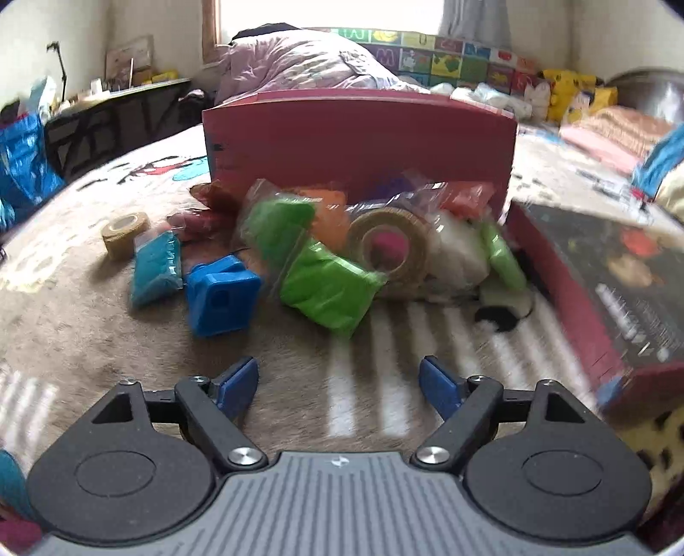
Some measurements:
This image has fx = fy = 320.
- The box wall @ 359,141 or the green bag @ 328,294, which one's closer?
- The green bag is the nearer one.
